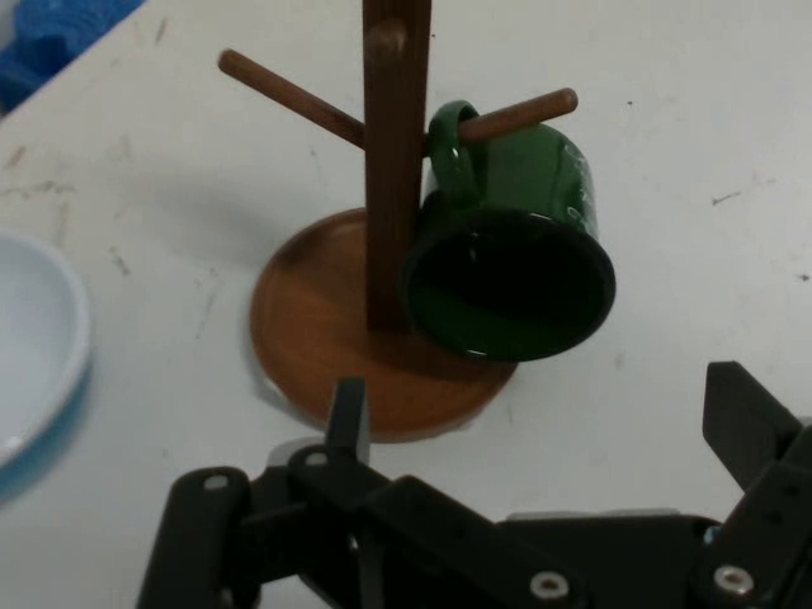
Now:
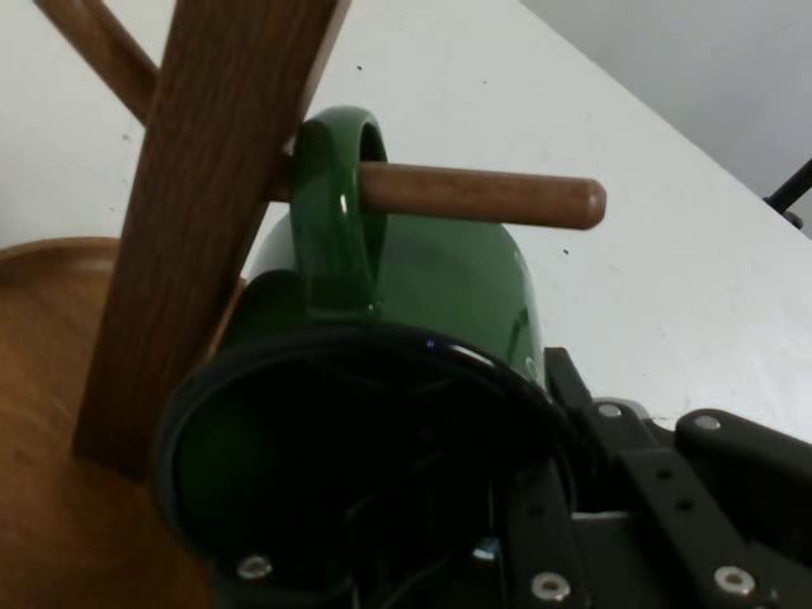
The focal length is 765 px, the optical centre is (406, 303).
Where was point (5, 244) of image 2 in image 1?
[282, 240]
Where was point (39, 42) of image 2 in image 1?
[240, 115]
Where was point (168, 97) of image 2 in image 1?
[369, 131]
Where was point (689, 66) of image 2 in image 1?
out of view
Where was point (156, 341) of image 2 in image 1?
[394, 247]
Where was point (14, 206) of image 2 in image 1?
[276, 217]
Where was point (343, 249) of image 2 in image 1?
[465, 166]
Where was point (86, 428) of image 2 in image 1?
[372, 312]
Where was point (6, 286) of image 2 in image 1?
[297, 259]
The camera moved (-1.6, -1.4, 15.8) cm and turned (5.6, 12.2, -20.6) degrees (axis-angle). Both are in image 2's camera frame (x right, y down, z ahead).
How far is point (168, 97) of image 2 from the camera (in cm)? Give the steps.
In image 1: (369, 131)
Lens distortion: small
Without the rotation = (369, 131) rotated by (-5.6, -12.2, 20.6) degrees = (258, 172)
Shift in x = 258 - 168 = 90 px
Pixels from centre = 258 - 406 = -148 px
Depth = (focal length × move right - pixels from centre × move ahead) / shift = (765 × (-1.6) - (-148) × 15.8) / 90 = (-1224 - (-2338.4)) / 90 = 1114.4 / 90 = 12.4 cm
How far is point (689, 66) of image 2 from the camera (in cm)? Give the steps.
In image 1: out of view, so can't triangulate
Depth ≈ 88.4 cm
